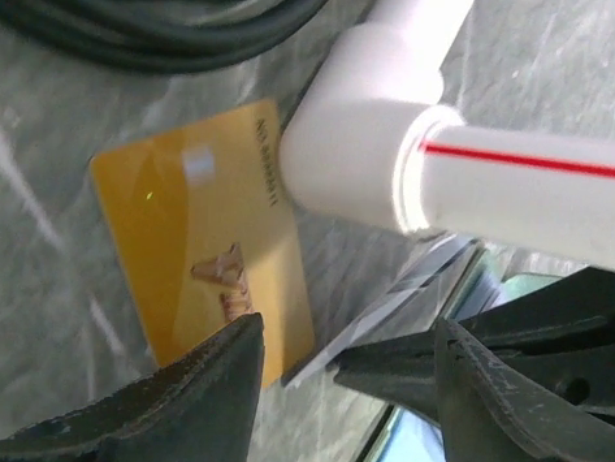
- distance camera to the spot at pixel (265, 268): 168 millimetres
- the spot at pixel (21, 173) range from camera: 115 millimetres
- camera range to the spot at pixel (100, 51): 111 millimetres
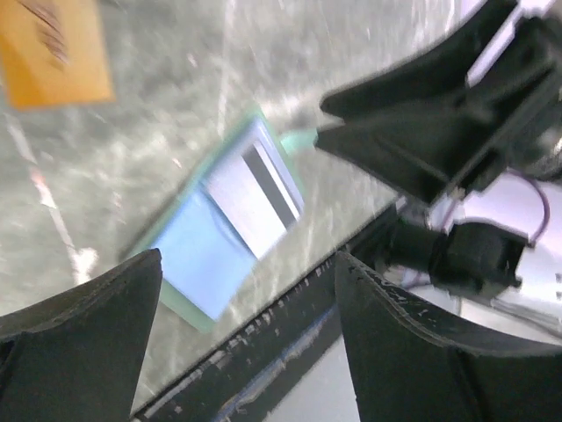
- distance camera to the spot at pixel (160, 235): 250 millimetres
- the spot at pixel (141, 70) range from camera: 227 millimetres
- camera range to the spot at pixel (375, 280): 108 millimetres
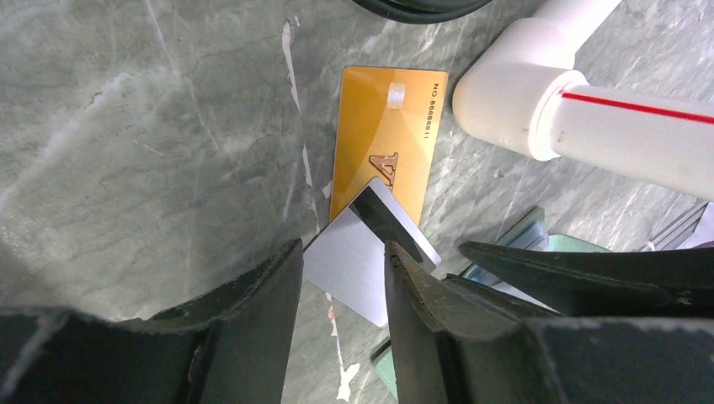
- distance camera to the spot at pixel (123, 220): 110 millimetres
- the spot at pixel (346, 151) range from camera: 145 millimetres
- camera range to the spot at pixel (482, 257): 203 millimetres
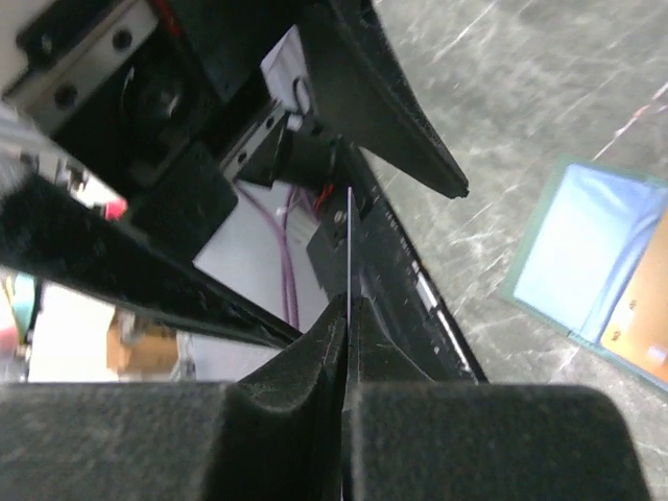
- distance camera to the spot at pixel (595, 101): 276 millimetres
- the spot at pixel (132, 90) range from camera: 135 millimetres
- camera range to the spot at pixel (556, 374): 271 millimetres
